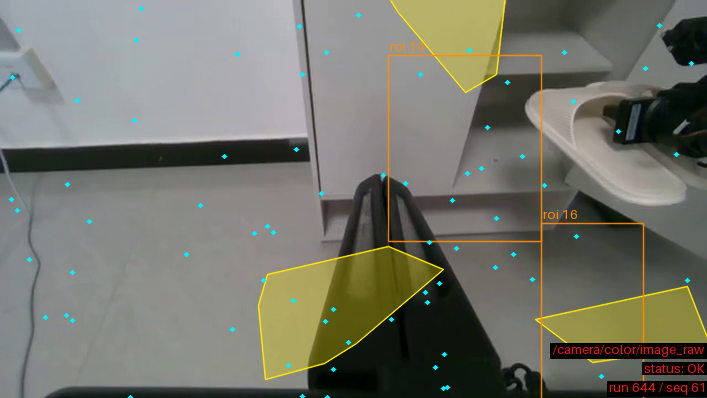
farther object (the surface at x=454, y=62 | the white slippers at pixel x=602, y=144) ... the surface at x=454, y=62
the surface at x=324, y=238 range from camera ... 0.67 m
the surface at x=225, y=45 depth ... 0.62 m
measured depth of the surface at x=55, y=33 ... 0.59 m
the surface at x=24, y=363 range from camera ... 0.55 m
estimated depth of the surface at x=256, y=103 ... 0.70 m
